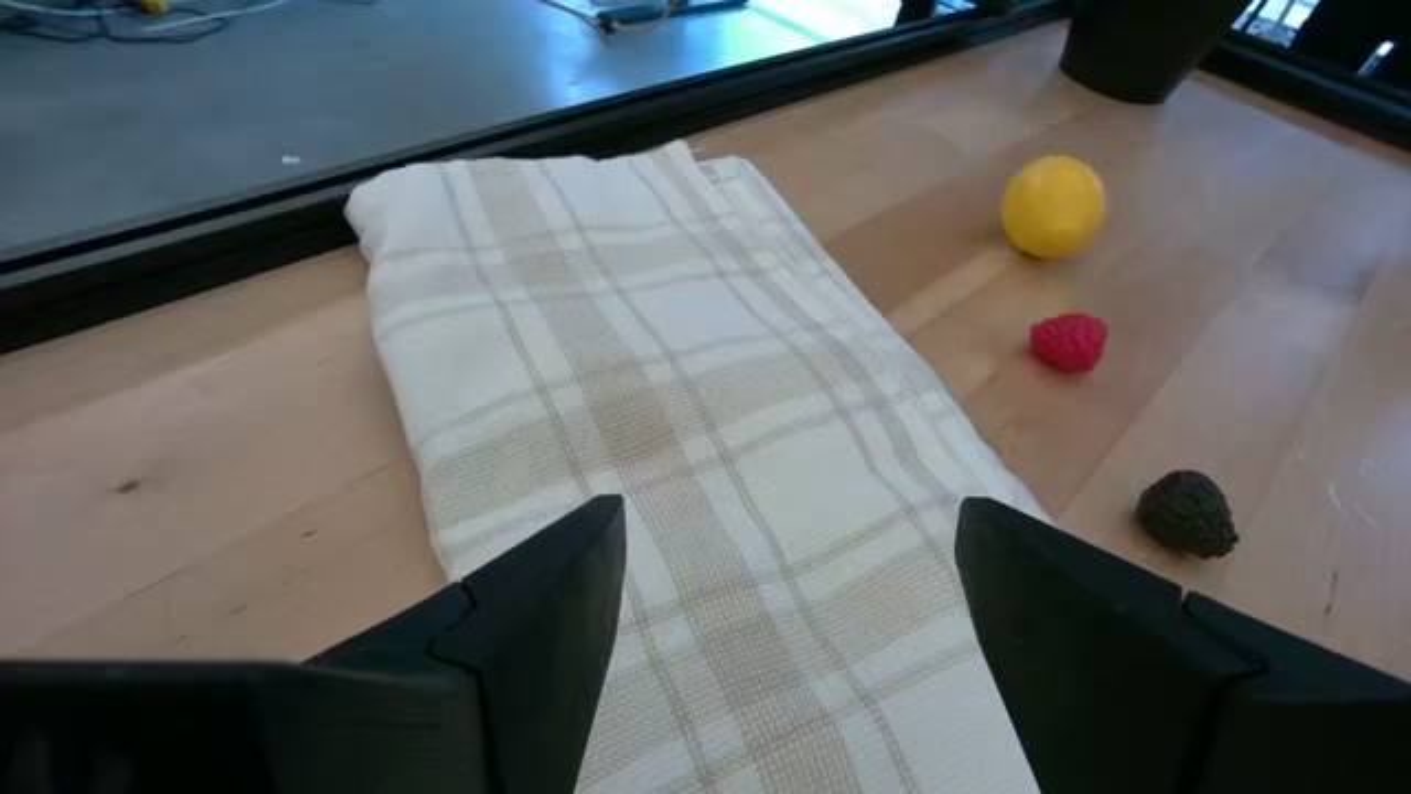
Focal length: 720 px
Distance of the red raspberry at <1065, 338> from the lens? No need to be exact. around 11 in
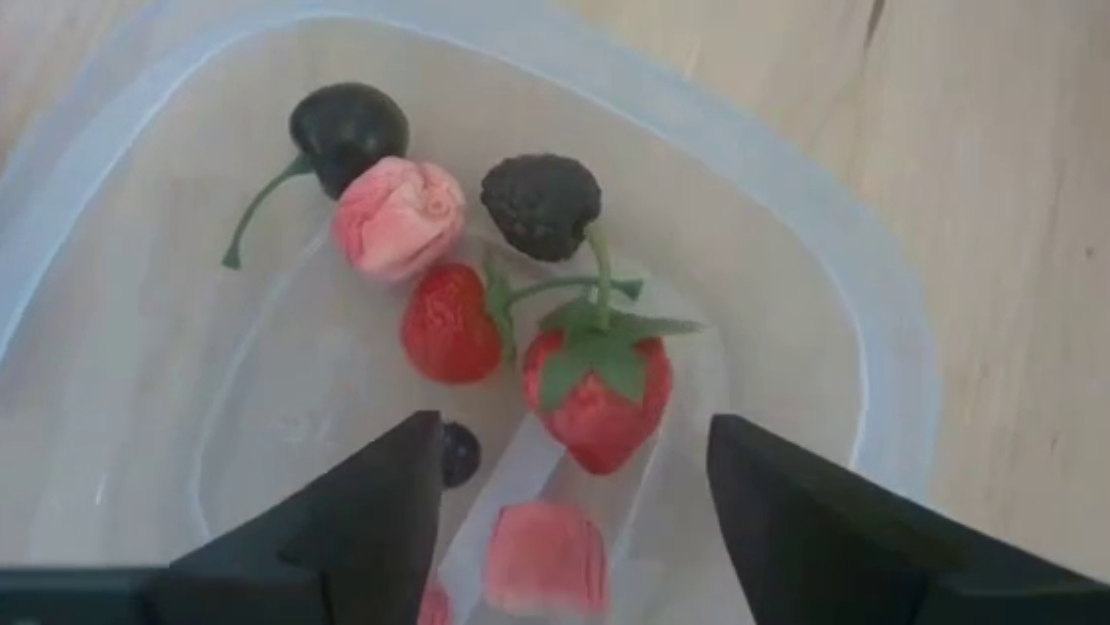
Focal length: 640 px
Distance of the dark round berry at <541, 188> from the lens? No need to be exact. around 5 in
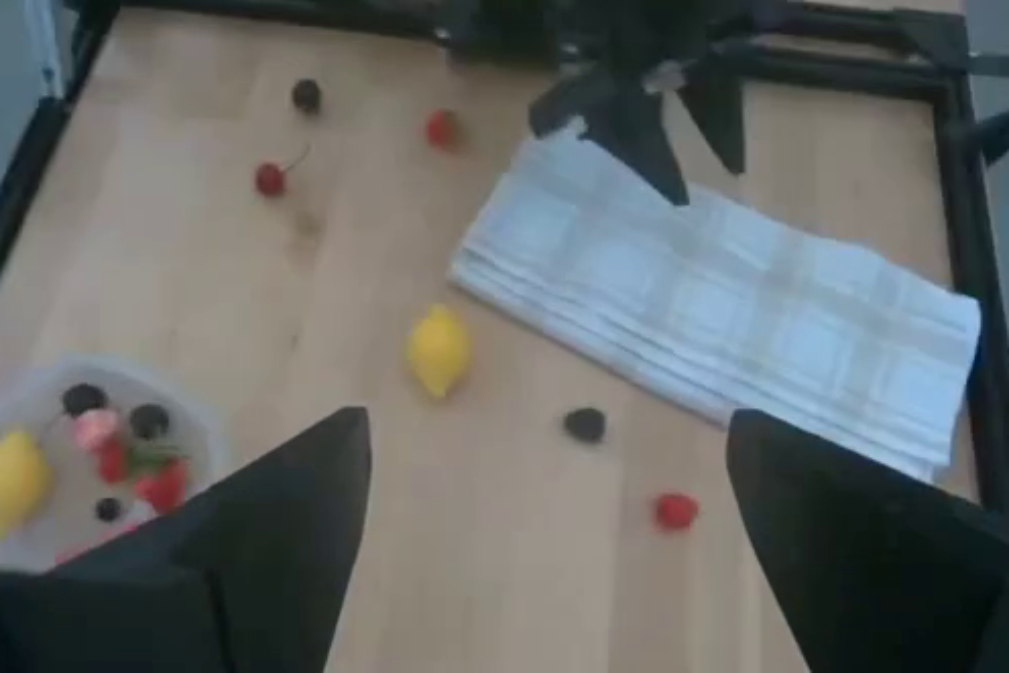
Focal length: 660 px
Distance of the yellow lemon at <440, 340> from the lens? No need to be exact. around 17 in
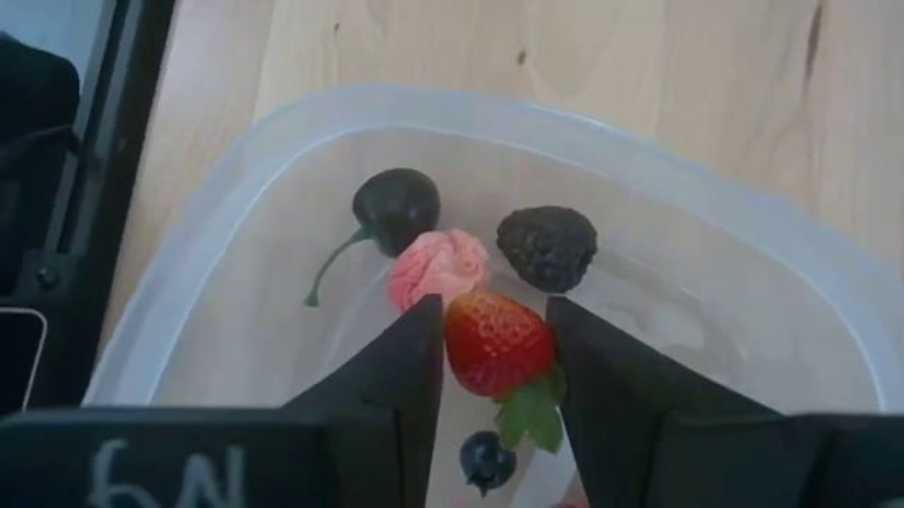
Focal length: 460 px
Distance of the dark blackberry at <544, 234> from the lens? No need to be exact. around 5 in
